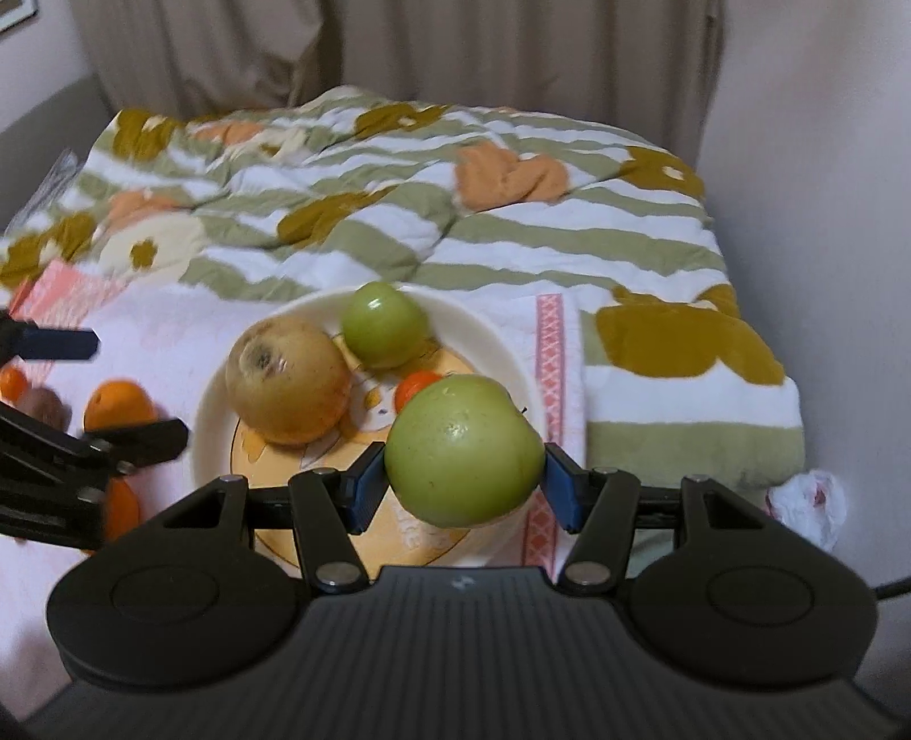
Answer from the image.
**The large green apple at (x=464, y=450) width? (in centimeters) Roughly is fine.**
It measures about 5 cm.

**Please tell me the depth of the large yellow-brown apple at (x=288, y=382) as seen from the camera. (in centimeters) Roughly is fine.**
It's roughly 20 cm from the lens.

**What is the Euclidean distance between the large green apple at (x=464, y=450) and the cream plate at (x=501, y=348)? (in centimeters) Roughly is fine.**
roughly 13 cm

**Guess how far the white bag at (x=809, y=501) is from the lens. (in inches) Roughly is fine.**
17 in from the camera.

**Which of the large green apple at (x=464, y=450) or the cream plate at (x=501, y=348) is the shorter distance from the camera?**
Pretty sure it's the large green apple.

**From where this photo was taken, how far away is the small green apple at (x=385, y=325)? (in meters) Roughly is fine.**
Approximately 0.24 m.

